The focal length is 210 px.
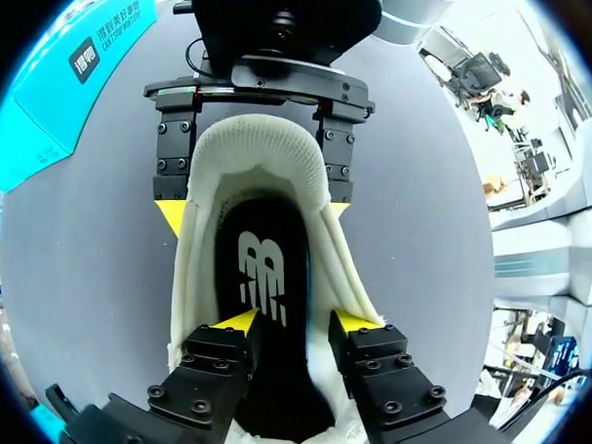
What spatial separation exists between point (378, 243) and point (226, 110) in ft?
0.653

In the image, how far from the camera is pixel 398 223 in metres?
0.199

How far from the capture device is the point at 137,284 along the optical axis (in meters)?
0.128

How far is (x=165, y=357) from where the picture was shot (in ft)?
0.395

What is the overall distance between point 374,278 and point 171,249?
0.180 metres

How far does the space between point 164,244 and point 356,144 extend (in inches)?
8.19

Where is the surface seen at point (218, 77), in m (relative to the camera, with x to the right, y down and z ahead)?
(-0.041, -0.078, 0.085)

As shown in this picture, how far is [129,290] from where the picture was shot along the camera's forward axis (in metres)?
0.125

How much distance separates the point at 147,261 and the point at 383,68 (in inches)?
16.89

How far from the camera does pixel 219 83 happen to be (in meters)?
0.088

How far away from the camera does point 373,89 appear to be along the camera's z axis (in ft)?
0.782

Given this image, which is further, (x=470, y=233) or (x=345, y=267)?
(x=470, y=233)

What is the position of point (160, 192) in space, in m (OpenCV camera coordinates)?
(-0.073, -0.016, 0.093)

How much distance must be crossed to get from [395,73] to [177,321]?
0.441 meters

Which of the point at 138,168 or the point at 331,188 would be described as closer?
the point at 331,188

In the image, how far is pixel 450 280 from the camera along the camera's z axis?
0.684 ft

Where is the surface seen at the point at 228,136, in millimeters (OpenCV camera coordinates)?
(-24, -31, 67)

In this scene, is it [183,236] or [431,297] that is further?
[431,297]

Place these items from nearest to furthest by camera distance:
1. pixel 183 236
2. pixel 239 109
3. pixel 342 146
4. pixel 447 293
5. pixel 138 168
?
pixel 183 236, pixel 342 146, pixel 138 168, pixel 239 109, pixel 447 293

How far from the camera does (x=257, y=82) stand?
0.083m

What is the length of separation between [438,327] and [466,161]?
298 mm

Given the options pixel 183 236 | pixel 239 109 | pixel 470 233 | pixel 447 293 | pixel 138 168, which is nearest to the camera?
pixel 183 236

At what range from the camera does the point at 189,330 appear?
0.077 metres
